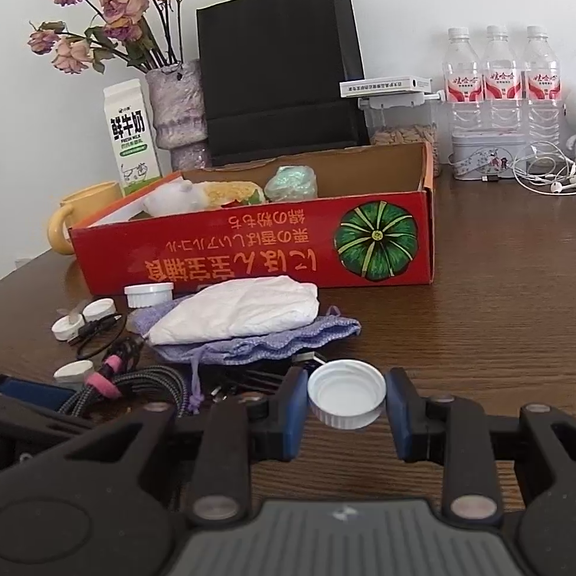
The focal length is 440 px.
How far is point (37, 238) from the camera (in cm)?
108.5
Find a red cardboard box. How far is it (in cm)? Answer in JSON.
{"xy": [367, 231], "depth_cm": 30.4}
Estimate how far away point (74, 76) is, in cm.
82.6
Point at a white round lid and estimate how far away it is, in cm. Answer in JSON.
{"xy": [347, 390], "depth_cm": 12.4}
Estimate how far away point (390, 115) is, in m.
0.61
